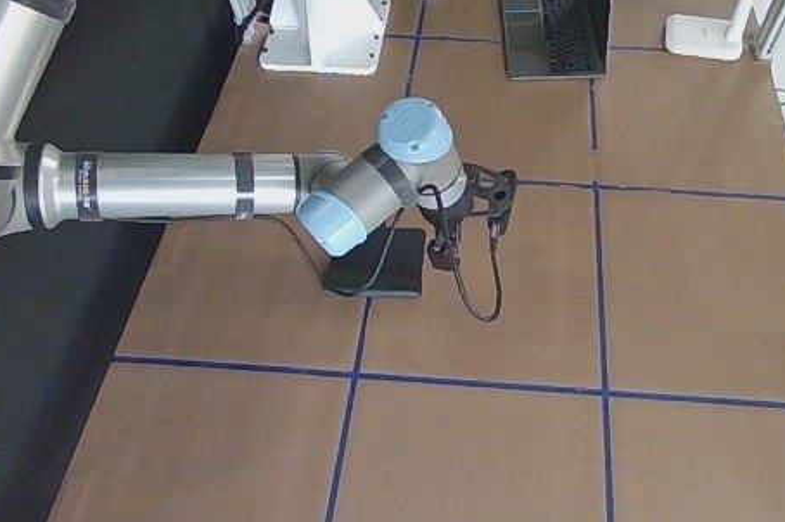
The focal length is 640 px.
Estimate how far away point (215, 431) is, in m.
0.976
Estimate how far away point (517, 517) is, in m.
0.908
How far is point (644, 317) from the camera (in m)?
1.085
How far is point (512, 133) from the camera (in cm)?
131.4
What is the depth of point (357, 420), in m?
0.982
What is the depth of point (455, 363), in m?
1.035
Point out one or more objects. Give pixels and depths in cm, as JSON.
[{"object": "grey laptop", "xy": [566, 31], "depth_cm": 149.5}, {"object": "white desk lamp", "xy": [685, 37], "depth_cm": 145.4}]
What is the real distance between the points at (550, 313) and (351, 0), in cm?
80.8
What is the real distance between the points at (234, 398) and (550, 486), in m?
0.506
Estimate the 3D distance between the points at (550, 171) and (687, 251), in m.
0.297
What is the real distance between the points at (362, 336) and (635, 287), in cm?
47.6
